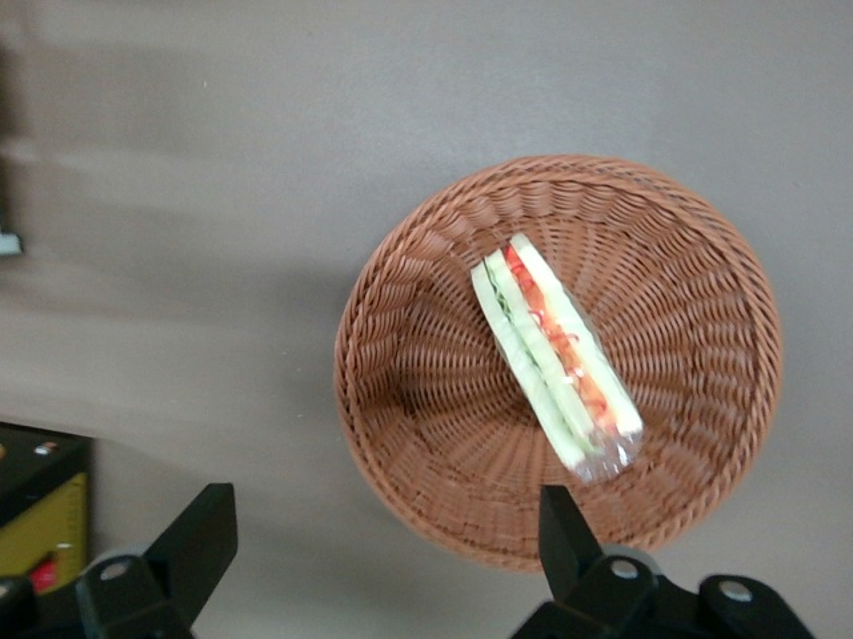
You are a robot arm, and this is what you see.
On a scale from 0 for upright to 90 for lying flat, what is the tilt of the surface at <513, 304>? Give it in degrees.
40 degrees
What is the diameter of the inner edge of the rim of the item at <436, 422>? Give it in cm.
27.1cm
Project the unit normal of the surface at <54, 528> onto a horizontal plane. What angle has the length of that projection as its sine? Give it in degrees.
89 degrees
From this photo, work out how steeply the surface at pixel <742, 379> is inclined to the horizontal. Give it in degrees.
65 degrees
